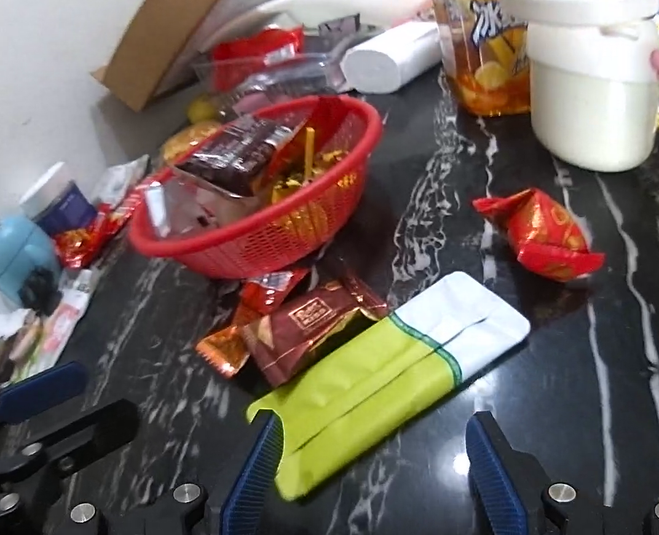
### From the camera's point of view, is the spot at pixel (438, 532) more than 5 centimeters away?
yes

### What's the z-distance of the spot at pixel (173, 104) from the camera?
That's 63.1 centimeters.

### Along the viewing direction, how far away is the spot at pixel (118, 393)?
21.2 centimeters or so.

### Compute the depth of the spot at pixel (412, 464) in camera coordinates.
I'd estimate 13.0 centimeters.

